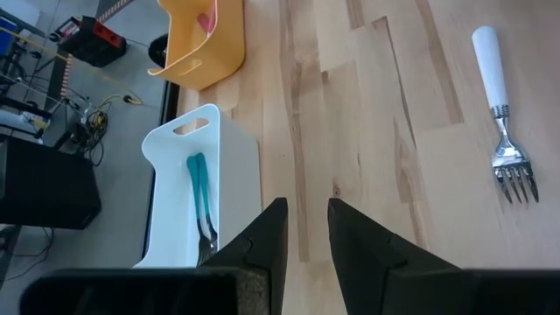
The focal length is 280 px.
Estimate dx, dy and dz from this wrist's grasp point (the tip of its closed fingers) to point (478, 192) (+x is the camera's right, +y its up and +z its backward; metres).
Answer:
(0.151, -0.007, -0.122)

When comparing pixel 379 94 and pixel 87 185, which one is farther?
pixel 87 185

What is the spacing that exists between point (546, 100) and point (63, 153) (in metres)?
2.895

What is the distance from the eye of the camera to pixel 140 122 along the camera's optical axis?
86.99 inches

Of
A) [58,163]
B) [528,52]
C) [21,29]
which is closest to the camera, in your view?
[528,52]

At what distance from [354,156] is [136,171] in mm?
2087

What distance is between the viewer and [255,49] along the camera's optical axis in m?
0.435

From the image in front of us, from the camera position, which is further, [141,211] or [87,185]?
[87,185]

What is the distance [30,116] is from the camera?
278.4 cm

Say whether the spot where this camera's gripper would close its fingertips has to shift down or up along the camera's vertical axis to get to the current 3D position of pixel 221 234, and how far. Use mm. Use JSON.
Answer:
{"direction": "down", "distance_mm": 49}

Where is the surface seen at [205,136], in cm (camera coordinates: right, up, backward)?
(-10.5, 3.3, -38.6)

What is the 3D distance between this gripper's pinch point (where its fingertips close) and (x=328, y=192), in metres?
0.196

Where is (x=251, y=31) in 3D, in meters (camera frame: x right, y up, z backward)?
(-0.049, 0.206, -0.452)

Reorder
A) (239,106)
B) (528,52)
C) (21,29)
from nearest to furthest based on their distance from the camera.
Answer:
1. (528,52)
2. (239,106)
3. (21,29)

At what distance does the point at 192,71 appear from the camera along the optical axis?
416mm

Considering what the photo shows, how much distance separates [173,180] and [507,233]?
0.370m

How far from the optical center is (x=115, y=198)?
6.807ft

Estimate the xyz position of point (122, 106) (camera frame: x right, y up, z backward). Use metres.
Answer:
(-1.392, 0.466, -2.441)

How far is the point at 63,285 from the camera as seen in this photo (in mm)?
34

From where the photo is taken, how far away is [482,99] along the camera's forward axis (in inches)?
9.85

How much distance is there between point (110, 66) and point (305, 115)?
10.284 ft

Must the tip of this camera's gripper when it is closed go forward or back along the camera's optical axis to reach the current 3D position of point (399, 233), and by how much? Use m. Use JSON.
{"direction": "forward", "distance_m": 0.144}

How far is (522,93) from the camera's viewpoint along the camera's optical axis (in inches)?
9.26

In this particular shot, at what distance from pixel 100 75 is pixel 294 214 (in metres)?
3.291

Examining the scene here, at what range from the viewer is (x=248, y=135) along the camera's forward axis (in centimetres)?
36.0

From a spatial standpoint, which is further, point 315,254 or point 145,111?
point 145,111

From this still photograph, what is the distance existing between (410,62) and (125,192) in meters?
2.178
